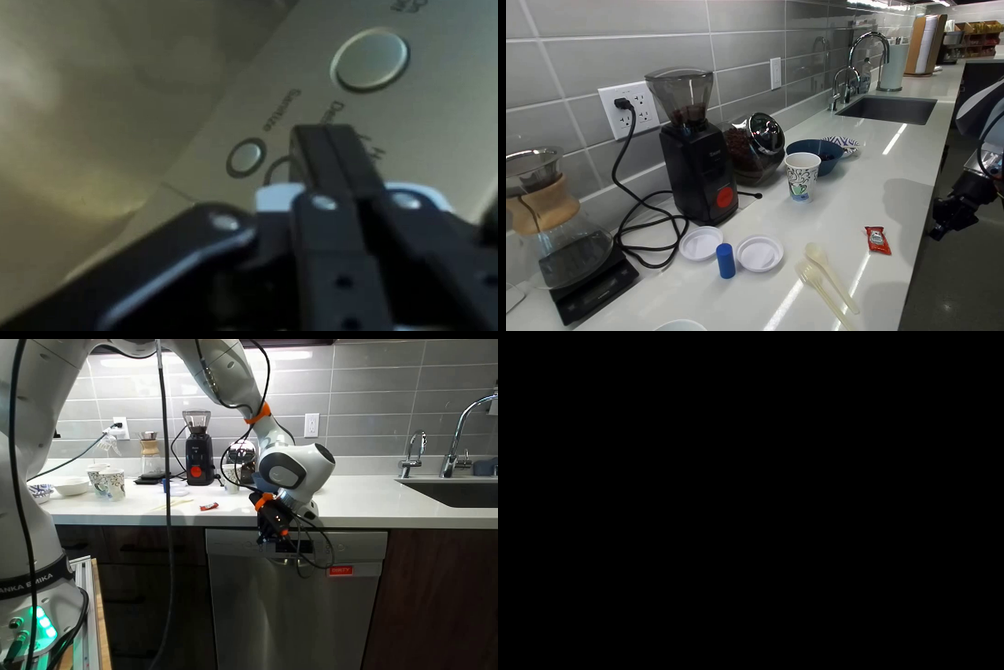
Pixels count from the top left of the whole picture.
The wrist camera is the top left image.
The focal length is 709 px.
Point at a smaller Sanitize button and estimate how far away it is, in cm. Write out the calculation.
Position in the image: (246, 158)
Endpoints: (229, 174), (262, 141)
Size in the image = sqrt((262 - 229)^2 + (174 - 141)^2) = 47 px
True size ≈ 1.4 cm
Depth = focal length * true size / size in the image = 709 * 1.4 / 47 = 21.1 cm
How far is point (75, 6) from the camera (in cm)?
43.2
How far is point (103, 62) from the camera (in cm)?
35.8
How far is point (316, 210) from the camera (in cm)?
12.5
